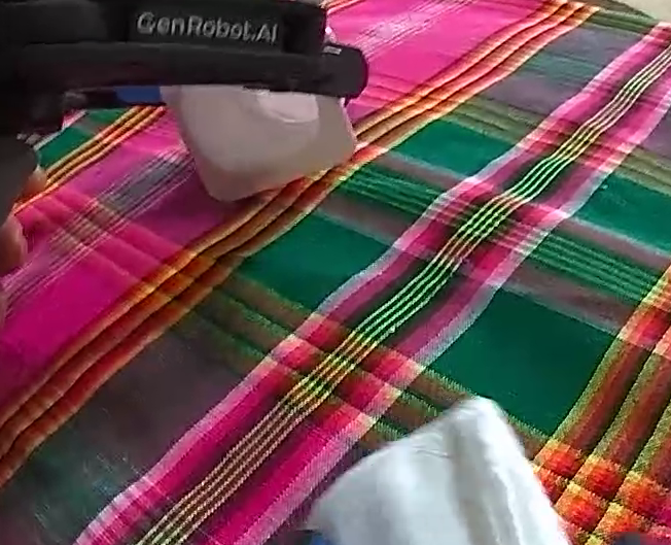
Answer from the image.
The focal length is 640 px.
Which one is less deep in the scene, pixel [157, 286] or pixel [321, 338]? pixel [321, 338]
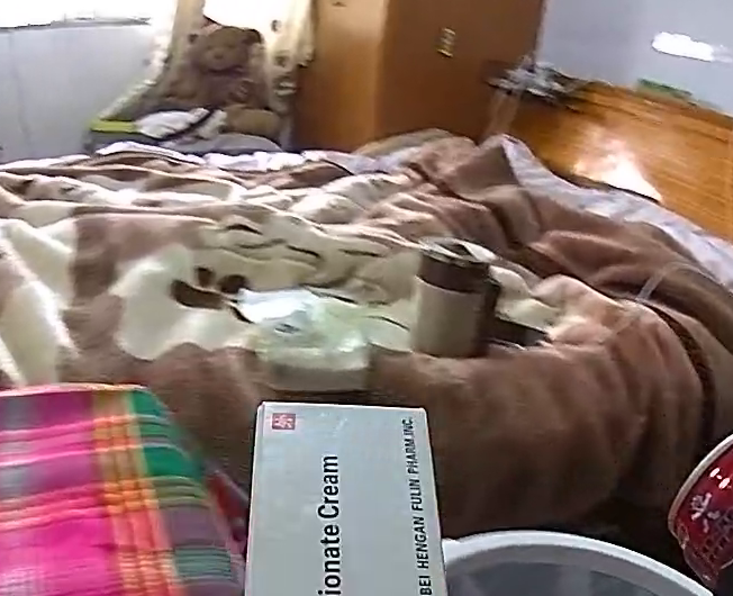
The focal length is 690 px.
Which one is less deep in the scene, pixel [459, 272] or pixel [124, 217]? pixel [459, 272]
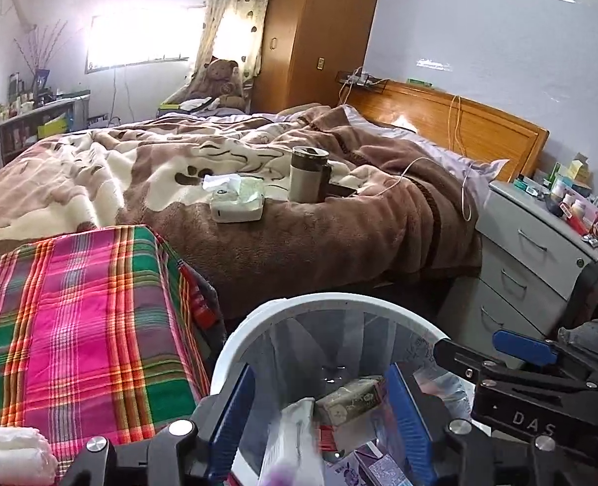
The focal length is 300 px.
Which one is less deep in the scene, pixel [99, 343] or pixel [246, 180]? pixel [99, 343]
